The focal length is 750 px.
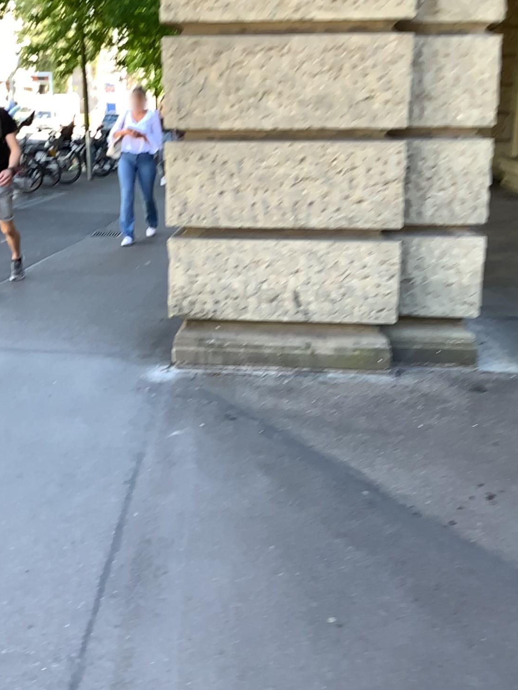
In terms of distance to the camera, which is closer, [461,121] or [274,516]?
[274,516]

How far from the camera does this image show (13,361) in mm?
4204

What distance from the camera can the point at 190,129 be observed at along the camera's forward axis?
381 cm

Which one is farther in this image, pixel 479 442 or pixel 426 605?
pixel 479 442

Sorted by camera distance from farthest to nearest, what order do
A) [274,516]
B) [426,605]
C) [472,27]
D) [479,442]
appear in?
1. [472,27]
2. [479,442]
3. [274,516]
4. [426,605]

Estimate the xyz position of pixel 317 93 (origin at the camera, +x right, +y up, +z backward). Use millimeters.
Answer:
(292, 1260, -3710)

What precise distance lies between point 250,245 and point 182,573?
2.02 meters

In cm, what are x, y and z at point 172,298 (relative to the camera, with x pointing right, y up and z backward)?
(-47, 26, -409)

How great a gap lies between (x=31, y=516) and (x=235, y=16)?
2513 mm

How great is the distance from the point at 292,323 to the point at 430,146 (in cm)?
118

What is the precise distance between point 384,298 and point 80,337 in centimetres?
192

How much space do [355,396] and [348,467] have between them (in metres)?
0.79

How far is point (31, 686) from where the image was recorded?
75.1 inches

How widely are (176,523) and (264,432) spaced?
872 millimetres

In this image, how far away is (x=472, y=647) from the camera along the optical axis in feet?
6.88

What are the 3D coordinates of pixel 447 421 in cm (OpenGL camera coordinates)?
(88, -36, -357)

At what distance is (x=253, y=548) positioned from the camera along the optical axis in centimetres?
251

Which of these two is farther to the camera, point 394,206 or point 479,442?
point 394,206

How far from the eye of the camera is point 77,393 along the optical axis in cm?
379

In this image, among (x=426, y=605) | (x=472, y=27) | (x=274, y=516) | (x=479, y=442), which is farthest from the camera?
(x=472, y=27)

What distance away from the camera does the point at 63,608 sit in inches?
86.3

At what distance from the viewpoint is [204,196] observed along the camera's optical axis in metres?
3.88

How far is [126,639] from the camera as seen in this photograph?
6.81 feet
